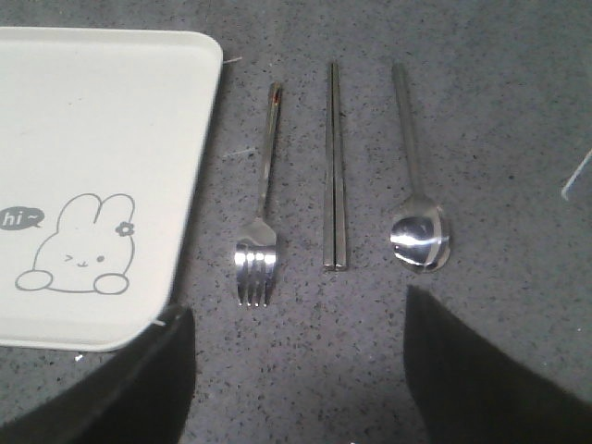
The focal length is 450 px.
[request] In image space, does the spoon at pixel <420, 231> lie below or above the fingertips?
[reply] Above.
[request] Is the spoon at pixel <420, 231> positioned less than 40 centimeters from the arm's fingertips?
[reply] Yes.
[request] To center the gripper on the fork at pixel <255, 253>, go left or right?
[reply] left
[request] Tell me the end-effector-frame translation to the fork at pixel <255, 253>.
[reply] Left 2.7 centimeters, down 5.1 centimeters, forward 15.2 centimeters.
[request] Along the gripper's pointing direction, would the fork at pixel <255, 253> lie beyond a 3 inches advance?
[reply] Yes.
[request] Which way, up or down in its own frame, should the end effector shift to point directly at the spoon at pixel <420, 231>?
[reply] Down.
